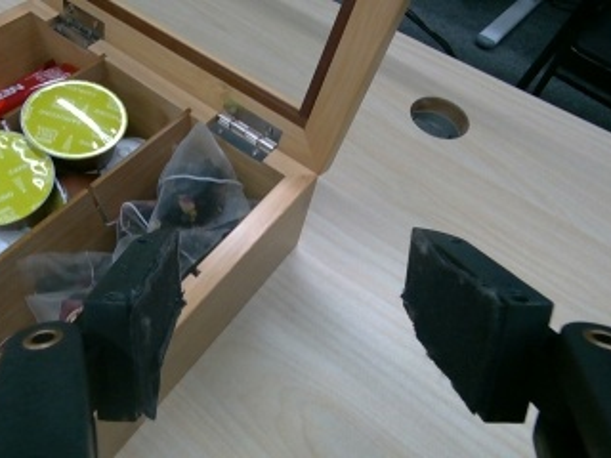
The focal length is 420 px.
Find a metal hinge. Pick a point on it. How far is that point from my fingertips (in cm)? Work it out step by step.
Where the fingertips would meet: at (289, 252), depth ~ 11.2 cm
Metal hinge: at (235, 124), depth ~ 22.5 cm
Ahead = object depth - fingertip depth = 22.5 - 11.2 = 11.3 cm
Right of the fingertips ~ -2.0 cm
Down from the fingertips ~ -6.3 cm
Distance = sqrt(ahead**2 + right**2 + down**2) = sqrt(11.3**2 + (-2.0)**2 + (-6.3)**2) = 13.1 cm
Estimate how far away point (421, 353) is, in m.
0.243
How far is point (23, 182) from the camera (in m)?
0.205
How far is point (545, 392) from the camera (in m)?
0.067
